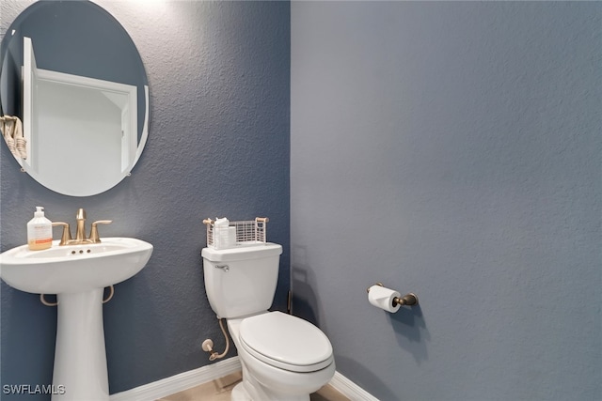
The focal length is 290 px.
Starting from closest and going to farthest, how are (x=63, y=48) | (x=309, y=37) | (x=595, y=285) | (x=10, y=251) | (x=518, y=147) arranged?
(x=595, y=285) < (x=518, y=147) < (x=10, y=251) < (x=63, y=48) < (x=309, y=37)

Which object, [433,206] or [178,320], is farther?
[178,320]

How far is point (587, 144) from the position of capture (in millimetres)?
759

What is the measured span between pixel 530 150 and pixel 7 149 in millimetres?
1904

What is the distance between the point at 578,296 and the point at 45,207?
191 cm

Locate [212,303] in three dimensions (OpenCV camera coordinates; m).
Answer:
(-0.47, 0.54, 1.51)

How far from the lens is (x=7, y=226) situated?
1174 millimetres

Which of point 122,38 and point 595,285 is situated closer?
point 595,285

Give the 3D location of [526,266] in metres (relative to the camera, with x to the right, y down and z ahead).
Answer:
(0.68, 0.20, 0.87)

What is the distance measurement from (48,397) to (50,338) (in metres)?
0.25

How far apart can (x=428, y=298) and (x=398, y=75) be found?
928 millimetres

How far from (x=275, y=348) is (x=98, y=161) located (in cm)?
117

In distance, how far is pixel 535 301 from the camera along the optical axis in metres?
0.85

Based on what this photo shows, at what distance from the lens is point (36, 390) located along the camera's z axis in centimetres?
121

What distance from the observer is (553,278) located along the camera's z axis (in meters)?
0.82

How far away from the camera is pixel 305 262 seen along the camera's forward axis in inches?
70.3

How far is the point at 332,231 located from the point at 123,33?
1425 millimetres

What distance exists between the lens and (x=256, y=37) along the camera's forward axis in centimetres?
177

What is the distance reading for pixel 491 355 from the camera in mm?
946

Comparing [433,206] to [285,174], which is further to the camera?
[285,174]

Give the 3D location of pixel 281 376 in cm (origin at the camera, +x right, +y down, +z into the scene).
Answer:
(-7, 63, 104)

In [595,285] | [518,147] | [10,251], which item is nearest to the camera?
[595,285]

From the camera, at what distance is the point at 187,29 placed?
5.05 ft
